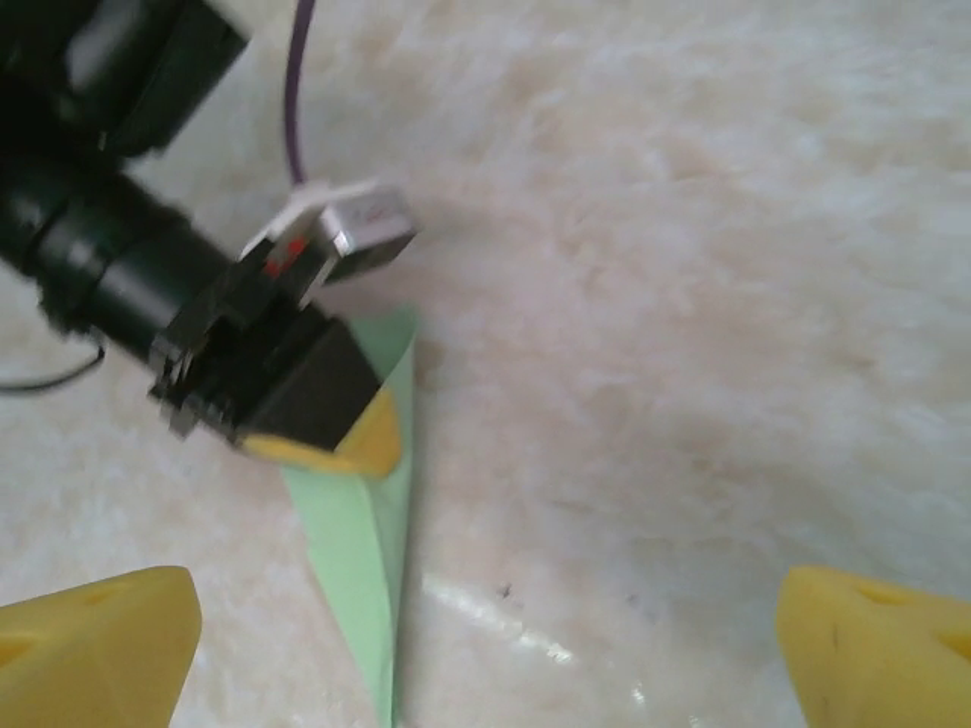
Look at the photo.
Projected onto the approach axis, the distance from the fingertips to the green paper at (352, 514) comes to 0.153 m.
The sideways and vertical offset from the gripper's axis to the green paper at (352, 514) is 0.062 m left and 0.109 m down.
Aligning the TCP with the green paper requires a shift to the left.
